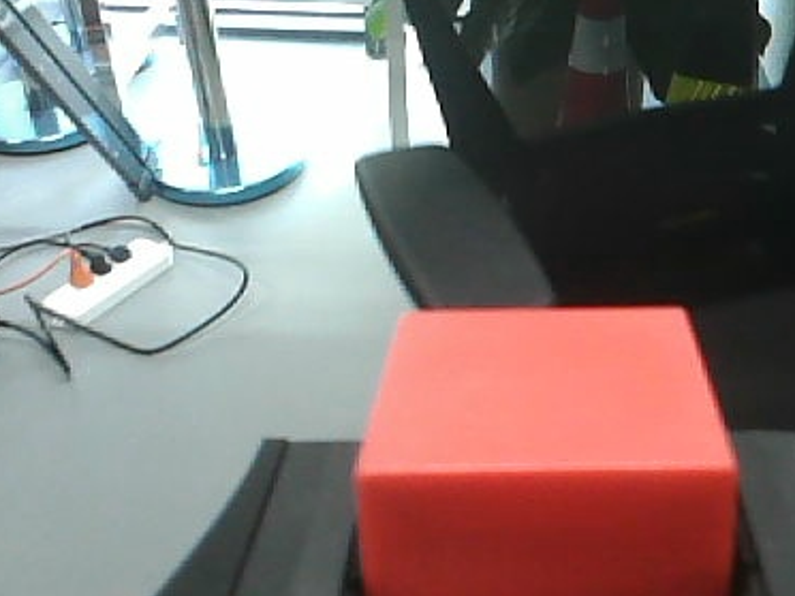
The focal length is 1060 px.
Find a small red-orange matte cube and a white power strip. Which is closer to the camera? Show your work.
Small red-orange matte cube: pixel (546, 522), depth ≈ 9.5 cm
White power strip: pixel (103, 283), depth ≈ 176.8 cm
Depths: 9.5 < 176.8
Closer: small red-orange matte cube
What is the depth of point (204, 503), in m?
1.375
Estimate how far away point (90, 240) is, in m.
1.903
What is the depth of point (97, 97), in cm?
179.1
